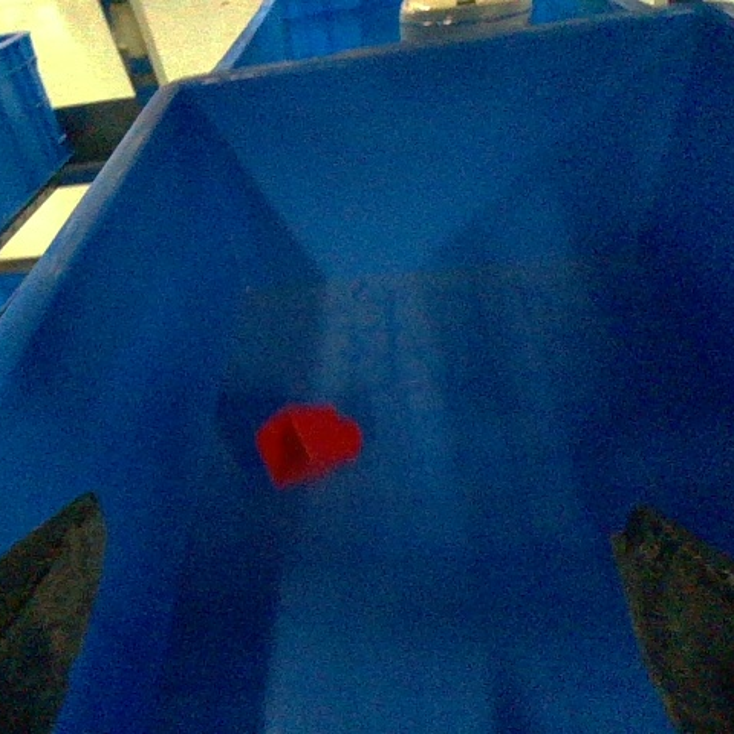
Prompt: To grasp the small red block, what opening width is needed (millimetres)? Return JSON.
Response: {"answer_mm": 61}

